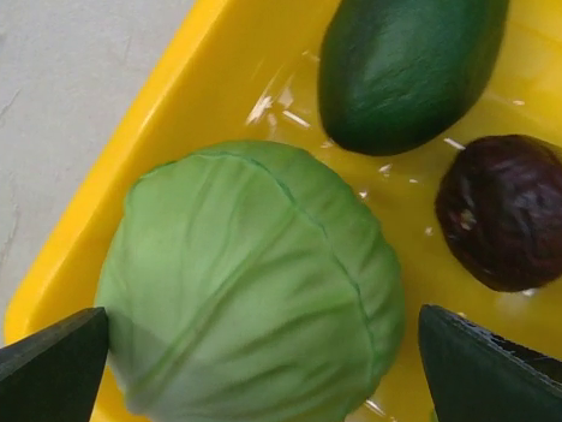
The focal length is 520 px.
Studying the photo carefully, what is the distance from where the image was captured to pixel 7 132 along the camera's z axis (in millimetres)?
251

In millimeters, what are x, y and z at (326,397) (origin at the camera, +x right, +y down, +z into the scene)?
(11, 47, 134)

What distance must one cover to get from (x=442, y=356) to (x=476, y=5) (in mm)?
100

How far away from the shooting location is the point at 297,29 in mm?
199

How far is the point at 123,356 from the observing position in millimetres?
133

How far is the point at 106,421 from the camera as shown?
0.169 m

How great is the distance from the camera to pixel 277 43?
194mm

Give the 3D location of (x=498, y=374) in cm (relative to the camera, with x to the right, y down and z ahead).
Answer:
(4.0, 3.0, 9.8)

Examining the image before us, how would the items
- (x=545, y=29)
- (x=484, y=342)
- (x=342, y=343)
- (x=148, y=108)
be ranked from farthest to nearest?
(x=545, y=29)
(x=148, y=108)
(x=342, y=343)
(x=484, y=342)

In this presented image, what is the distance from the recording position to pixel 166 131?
164 millimetres

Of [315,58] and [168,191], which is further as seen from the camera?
[315,58]

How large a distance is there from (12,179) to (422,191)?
0.191 meters

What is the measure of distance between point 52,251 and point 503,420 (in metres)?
0.131

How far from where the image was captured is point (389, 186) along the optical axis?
0.204 m

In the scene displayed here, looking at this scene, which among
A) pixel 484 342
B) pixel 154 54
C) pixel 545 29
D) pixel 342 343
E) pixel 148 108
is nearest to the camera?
pixel 484 342

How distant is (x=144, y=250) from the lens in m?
0.131

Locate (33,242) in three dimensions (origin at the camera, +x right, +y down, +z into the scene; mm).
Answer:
(-118, 15, 246)

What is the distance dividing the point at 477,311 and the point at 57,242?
149 millimetres

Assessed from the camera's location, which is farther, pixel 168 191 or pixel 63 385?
pixel 168 191

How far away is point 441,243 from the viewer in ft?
0.652

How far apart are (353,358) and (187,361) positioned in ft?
0.136

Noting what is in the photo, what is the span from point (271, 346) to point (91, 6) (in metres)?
0.195

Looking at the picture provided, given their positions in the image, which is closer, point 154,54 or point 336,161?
point 336,161
